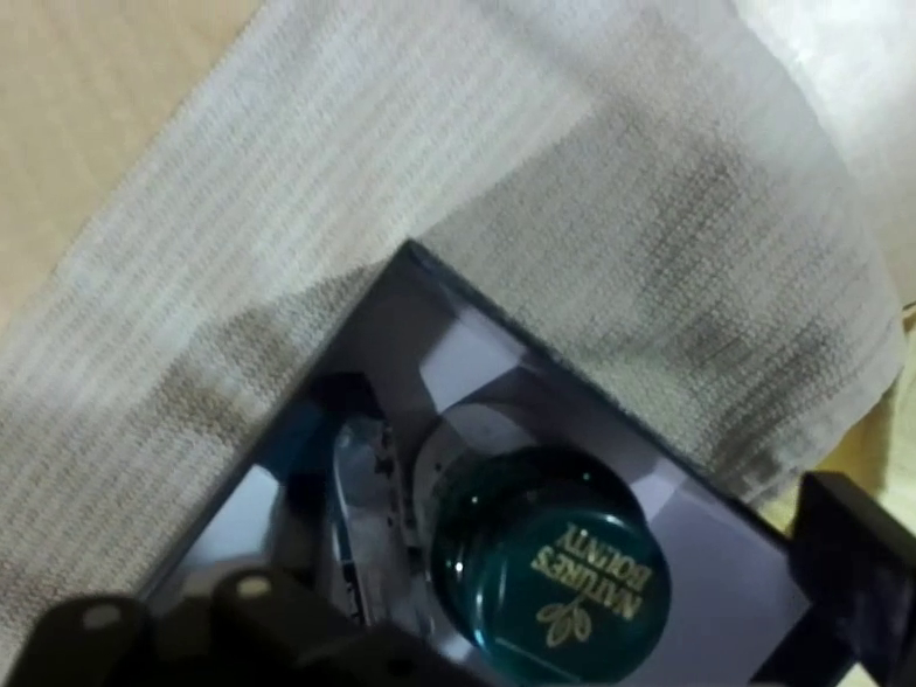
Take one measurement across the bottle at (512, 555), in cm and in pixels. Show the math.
Physical span: about 4.6 cm
Endpoints: (435, 594), (633, 495)
Span in pixels = sqrt((633 - 435)^2 + (594 - 495)^2) = 221 px
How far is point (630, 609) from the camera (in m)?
0.164
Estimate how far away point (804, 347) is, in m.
0.254
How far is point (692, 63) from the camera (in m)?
0.245
